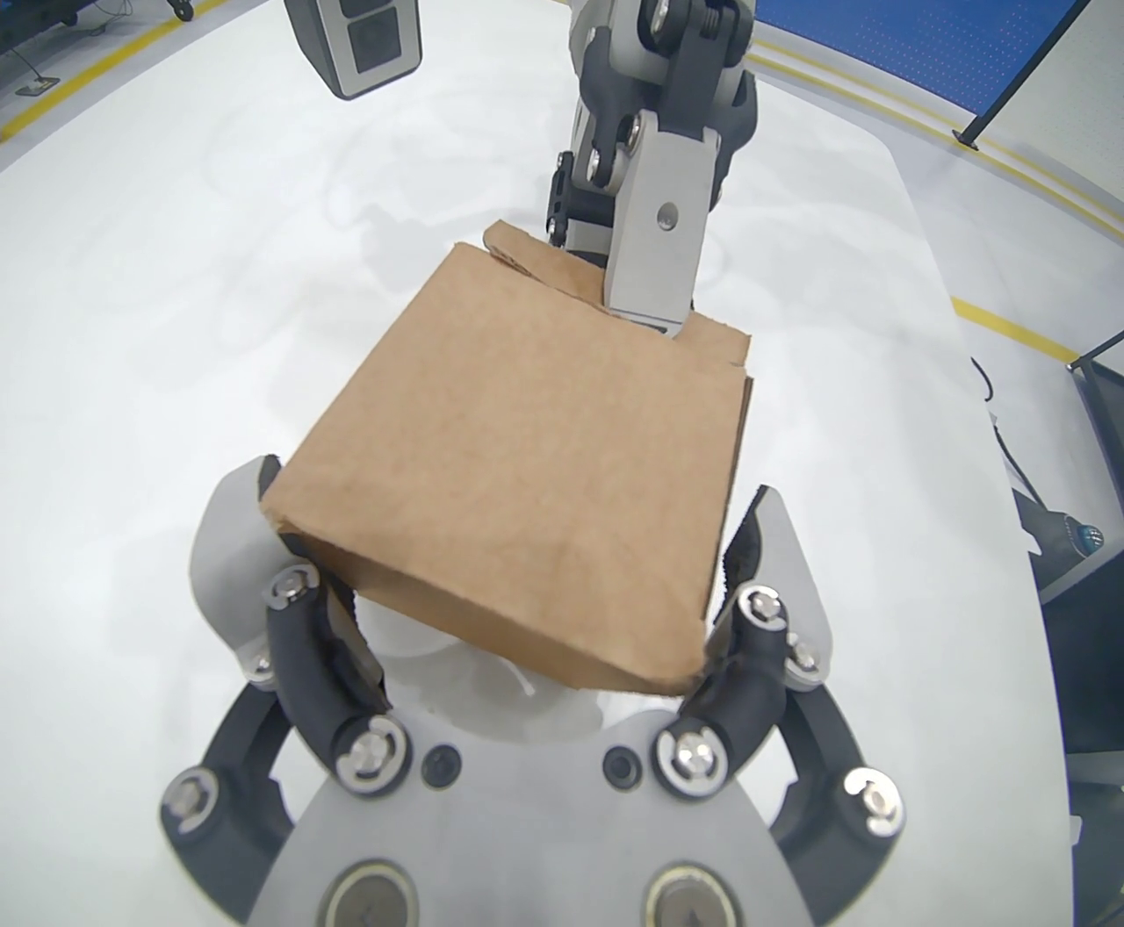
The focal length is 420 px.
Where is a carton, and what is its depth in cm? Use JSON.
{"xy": [527, 457], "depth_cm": 8.5}
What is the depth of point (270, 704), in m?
0.074
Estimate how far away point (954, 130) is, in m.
2.158
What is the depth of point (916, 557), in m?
0.191
